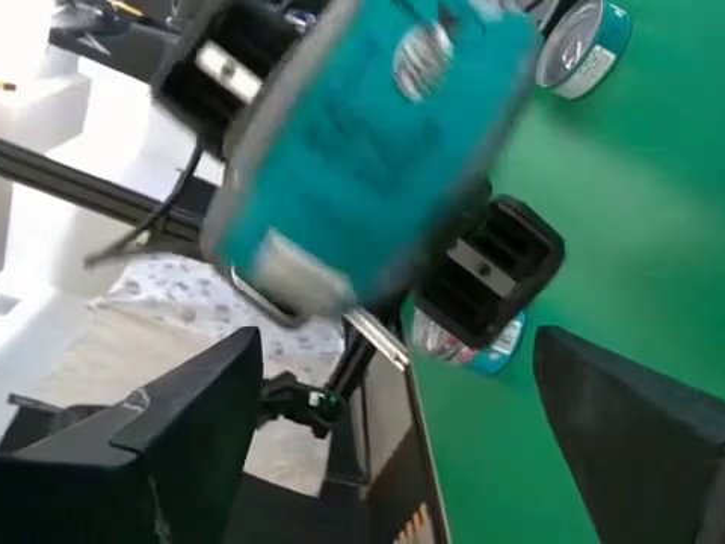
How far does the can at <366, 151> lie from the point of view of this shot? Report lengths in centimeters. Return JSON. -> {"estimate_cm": 7.9}
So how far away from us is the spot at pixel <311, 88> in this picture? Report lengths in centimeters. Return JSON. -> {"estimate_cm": 7.6}
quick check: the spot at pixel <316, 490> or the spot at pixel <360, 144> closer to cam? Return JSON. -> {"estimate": "spot at pixel <360, 144>"}
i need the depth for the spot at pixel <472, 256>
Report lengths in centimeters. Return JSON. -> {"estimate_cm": 21.6}
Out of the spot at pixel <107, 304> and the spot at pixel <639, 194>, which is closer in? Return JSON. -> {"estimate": "spot at pixel <639, 194>"}
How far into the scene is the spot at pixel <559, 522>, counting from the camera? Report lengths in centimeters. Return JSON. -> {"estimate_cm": 30.6}
